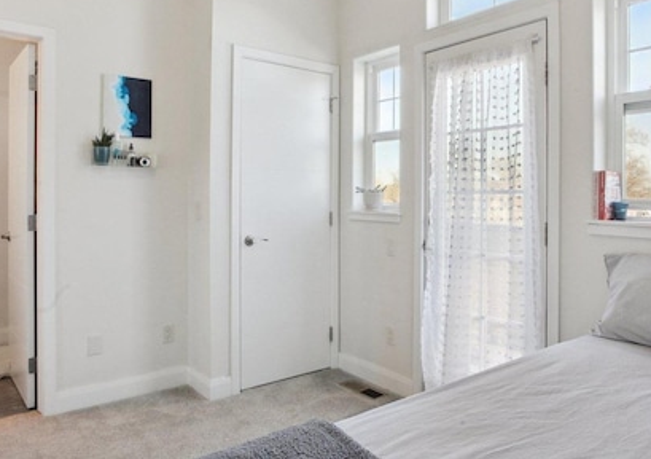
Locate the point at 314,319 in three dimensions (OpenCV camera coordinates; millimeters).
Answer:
(-74, 639, 3625)

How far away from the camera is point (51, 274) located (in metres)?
2.94

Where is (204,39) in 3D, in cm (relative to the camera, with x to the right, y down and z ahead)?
(-76, -121, 317)

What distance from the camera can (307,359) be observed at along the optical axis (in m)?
3.61

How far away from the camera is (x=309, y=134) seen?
11.6 ft

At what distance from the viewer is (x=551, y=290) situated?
238 centimetres

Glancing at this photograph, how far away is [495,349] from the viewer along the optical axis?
2677 millimetres

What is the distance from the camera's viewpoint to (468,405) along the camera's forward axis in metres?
1.32

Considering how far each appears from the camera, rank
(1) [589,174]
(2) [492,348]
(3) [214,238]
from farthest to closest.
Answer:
(3) [214,238] > (2) [492,348] > (1) [589,174]

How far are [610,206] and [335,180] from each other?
1922mm

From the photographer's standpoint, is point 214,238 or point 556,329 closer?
point 556,329

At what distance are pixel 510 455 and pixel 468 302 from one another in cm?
175

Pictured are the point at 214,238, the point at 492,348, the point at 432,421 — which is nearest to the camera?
the point at 432,421

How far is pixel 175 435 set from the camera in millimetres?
2697

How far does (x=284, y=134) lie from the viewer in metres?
3.41

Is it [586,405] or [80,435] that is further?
[80,435]

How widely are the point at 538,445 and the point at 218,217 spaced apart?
2423 millimetres

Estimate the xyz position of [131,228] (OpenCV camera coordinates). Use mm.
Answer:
(-1211, -9, 3206)

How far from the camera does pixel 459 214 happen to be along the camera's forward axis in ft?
9.16

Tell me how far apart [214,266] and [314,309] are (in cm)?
83

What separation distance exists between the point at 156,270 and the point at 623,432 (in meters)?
2.81

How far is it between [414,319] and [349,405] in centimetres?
65

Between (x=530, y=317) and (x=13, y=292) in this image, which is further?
(x=13, y=292)
